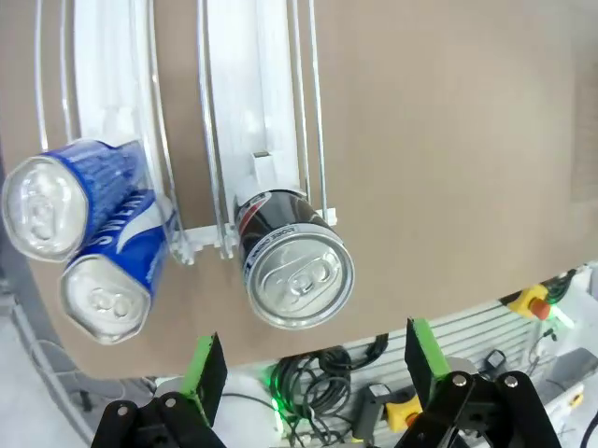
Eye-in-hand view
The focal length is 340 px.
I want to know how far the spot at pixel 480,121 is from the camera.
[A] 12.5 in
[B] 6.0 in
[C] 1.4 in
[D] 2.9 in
A
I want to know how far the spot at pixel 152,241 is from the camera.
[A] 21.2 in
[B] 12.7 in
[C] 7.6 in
C
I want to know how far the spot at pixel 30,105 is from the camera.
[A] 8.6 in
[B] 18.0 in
A
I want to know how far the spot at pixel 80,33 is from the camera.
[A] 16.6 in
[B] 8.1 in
B
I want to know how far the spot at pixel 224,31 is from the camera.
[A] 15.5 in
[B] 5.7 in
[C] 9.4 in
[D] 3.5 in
C
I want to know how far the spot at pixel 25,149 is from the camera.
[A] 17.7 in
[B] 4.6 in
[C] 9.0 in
C
